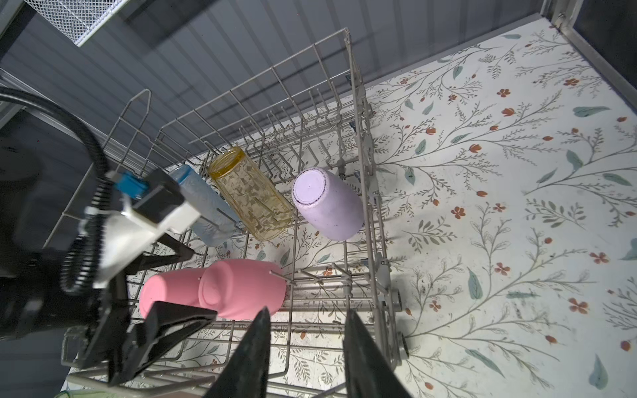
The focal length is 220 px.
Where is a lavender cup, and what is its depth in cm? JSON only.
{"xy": [326, 201], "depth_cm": 25.5}
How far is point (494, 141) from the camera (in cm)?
33.8
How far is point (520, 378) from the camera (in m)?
0.223
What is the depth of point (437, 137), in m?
0.383
